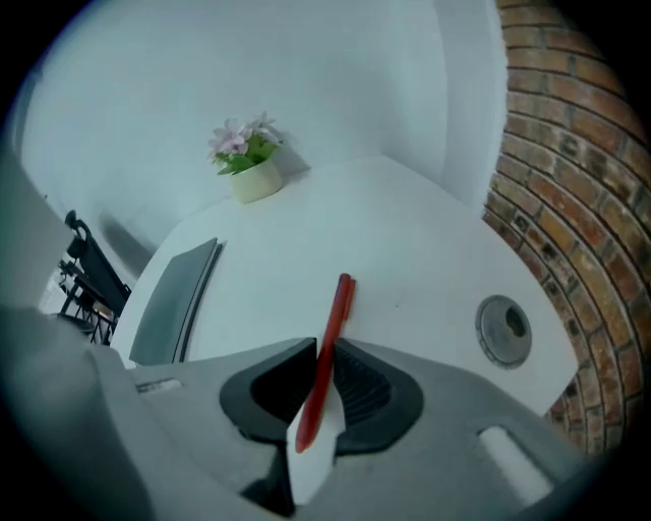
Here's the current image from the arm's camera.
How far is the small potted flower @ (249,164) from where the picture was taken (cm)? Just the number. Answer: 30.0
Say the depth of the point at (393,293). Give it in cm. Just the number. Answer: 13.3
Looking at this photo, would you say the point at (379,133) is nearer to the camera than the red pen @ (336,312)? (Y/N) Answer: N.
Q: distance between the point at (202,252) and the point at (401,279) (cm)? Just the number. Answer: 30.5
